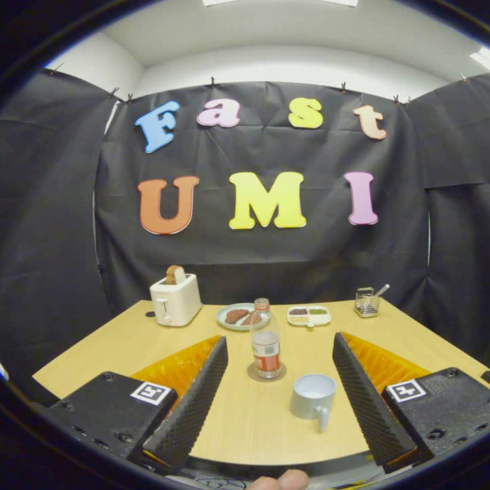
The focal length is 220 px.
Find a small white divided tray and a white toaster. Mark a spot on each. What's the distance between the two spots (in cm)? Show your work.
Small white divided tray: pixel (309, 316), depth ~ 79.7 cm
White toaster: pixel (175, 300), depth ~ 66.6 cm
Difference across the image ~ 47.8 cm
Depth difference = 79.7 - 66.6 = 13.1 cm
Total distance = sqrt(difference across the image**2 + depth difference**2) = sqrt(47.8**2 + 13.1**2) = 49.6 cm
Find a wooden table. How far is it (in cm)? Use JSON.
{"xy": [109, 347], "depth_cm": 46.5}
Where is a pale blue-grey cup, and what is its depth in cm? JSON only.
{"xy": [314, 397], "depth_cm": 27.8}
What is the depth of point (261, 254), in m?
1.001
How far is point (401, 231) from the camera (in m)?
1.024
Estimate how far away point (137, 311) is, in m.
0.802
